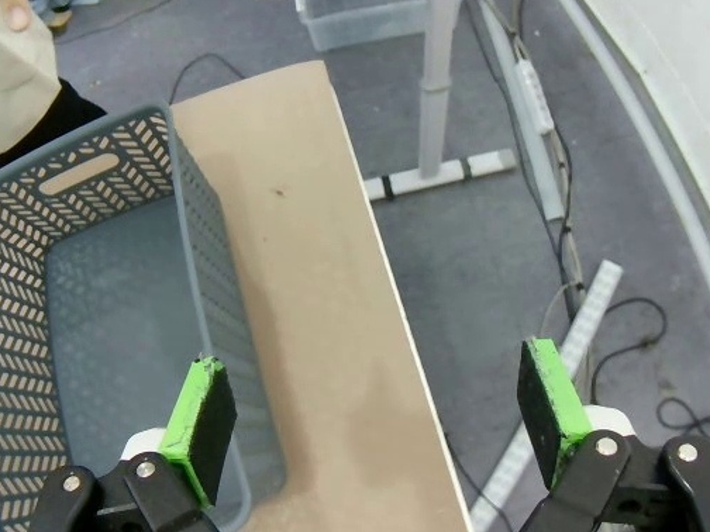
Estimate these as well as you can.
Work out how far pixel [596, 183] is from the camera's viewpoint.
1.36 metres
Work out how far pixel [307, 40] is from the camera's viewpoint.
1.62 metres
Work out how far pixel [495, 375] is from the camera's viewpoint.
1.24 metres
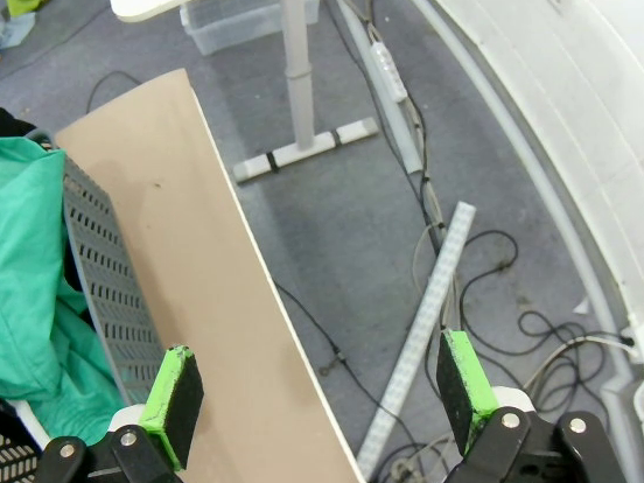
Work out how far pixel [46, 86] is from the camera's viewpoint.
1.52 metres
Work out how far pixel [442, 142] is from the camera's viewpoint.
1.41 metres
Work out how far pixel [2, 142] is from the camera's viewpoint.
0.28 metres
